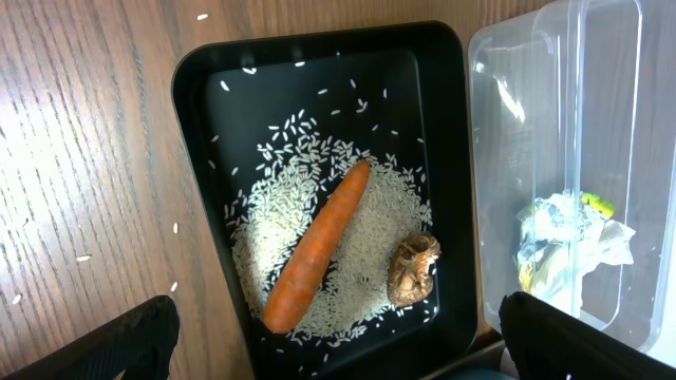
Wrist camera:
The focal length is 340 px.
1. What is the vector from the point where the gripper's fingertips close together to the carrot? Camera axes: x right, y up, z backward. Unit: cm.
(-3.2, -3.7, -13.9)
